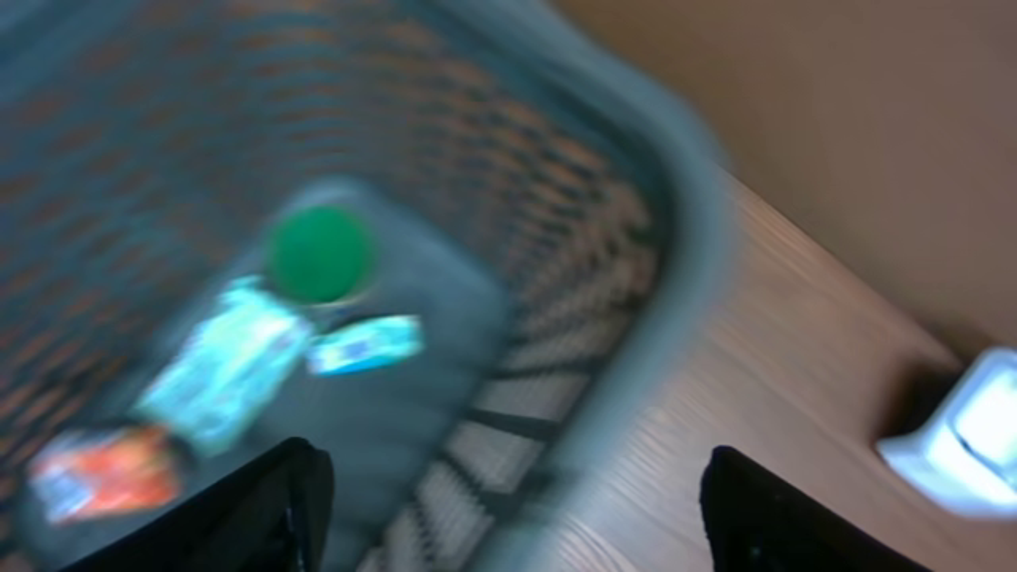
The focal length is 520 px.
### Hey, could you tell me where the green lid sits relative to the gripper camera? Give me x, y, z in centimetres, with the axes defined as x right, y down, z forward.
[-13.1, -2.7, 35.5]

